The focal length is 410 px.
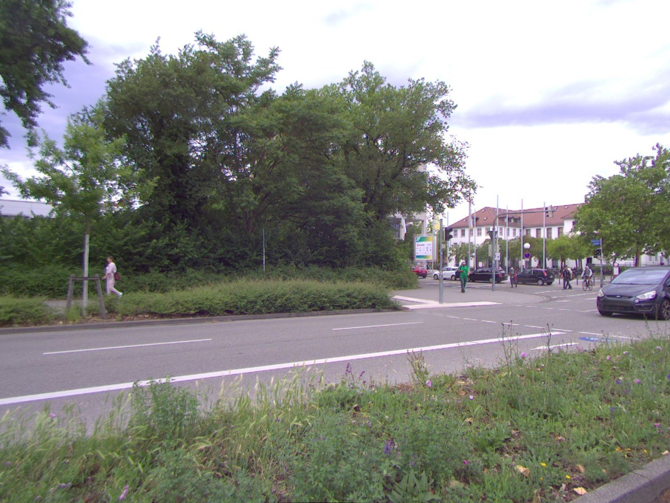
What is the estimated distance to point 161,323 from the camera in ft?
33.8

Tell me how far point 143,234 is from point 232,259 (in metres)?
4.21

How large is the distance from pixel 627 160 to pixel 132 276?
147 feet

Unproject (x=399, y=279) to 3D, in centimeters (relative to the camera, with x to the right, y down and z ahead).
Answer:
(386, 163, 2475)

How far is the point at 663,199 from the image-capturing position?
37.4m

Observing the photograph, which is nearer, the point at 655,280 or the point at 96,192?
the point at 96,192

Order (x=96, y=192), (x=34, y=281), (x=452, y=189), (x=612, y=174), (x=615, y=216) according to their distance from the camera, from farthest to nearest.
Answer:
(x=612, y=174) > (x=615, y=216) > (x=452, y=189) > (x=34, y=281) > (x=96, y=192)

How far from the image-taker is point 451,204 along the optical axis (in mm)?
34739

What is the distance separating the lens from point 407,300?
17.1 m

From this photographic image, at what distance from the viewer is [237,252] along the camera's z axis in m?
21.0

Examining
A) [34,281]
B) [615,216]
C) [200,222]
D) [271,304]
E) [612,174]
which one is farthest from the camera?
[612,174]

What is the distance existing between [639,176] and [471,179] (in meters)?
19.2

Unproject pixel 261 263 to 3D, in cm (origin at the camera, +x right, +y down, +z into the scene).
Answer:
(-363, 56, 2010)

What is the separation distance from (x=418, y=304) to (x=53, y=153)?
41.3 ft

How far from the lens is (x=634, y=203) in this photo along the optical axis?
142 feet

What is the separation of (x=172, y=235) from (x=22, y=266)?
6.04m

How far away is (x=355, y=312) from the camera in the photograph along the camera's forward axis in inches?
522

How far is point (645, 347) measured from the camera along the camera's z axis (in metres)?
6.36

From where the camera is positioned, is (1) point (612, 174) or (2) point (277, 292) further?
(1) point (612, 174)

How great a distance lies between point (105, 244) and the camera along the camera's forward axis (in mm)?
16959

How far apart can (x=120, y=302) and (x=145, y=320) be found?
104 cm

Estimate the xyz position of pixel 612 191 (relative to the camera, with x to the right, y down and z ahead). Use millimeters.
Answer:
(27409, -5686, 41656)
